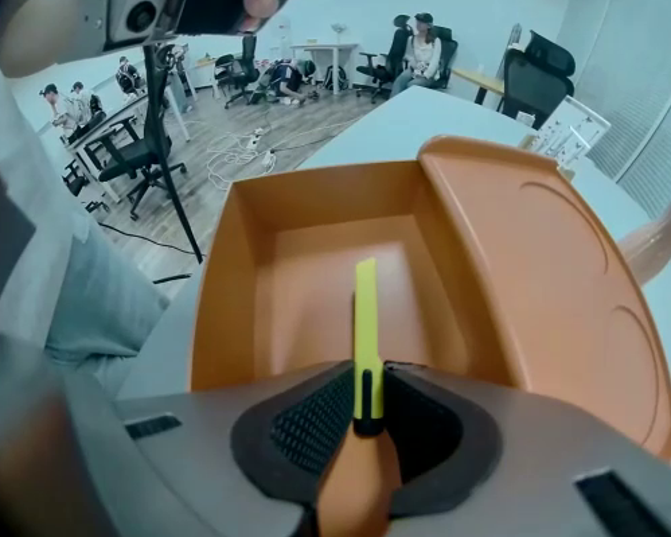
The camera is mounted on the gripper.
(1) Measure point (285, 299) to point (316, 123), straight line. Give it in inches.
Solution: About 97.4 in.
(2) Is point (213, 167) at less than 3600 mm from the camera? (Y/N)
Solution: Y.
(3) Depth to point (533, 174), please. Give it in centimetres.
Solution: About 10.5 cm.
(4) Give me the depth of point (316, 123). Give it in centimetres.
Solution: About 197.6 cm.
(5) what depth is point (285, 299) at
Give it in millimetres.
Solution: About 140 mm.
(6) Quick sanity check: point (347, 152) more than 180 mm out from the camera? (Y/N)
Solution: Y.
